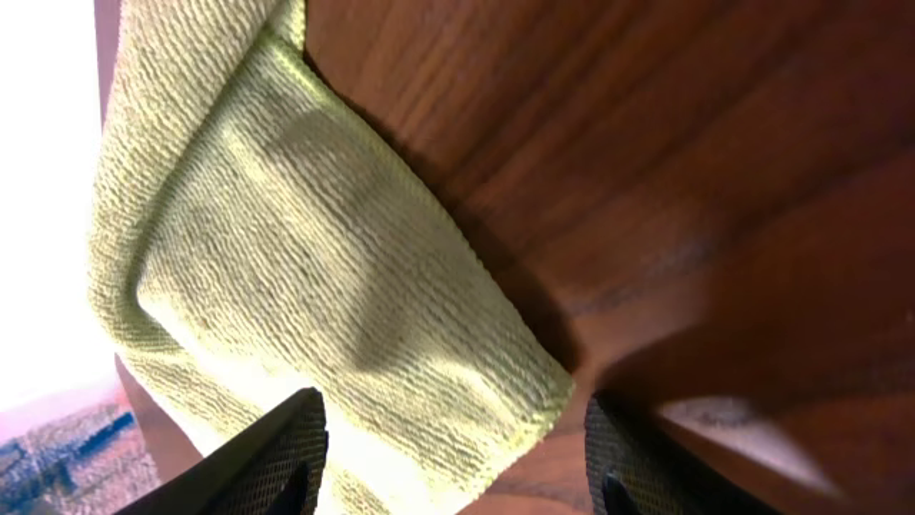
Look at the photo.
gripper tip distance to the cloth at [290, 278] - 5.8 centimetres.
